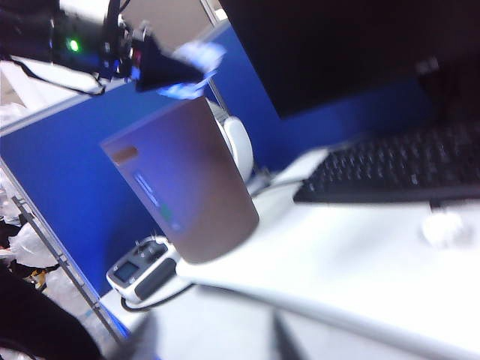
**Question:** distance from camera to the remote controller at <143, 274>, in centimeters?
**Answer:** I'd say 70.7 centimeters.

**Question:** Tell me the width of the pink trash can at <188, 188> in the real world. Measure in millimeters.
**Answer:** About 167 millimeters.

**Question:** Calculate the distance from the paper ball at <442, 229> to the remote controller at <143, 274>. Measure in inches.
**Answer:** Straight line: 22.2 inches.

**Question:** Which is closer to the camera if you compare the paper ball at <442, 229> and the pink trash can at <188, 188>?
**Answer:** Pretty sure it's the paper ball.

